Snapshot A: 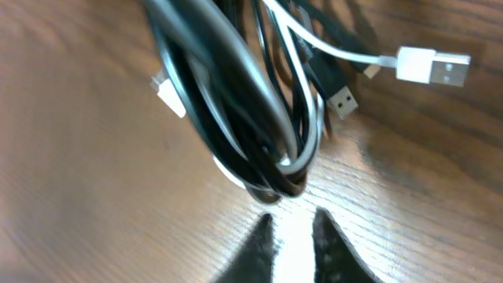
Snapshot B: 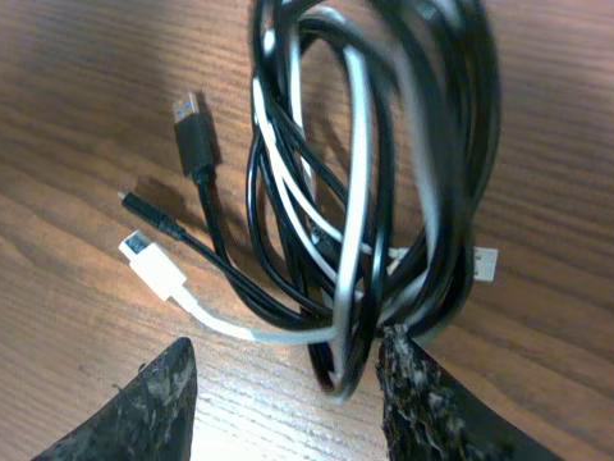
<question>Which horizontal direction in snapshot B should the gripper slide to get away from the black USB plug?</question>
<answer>Right</answer>
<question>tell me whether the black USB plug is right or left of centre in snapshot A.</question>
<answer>Right</answer>
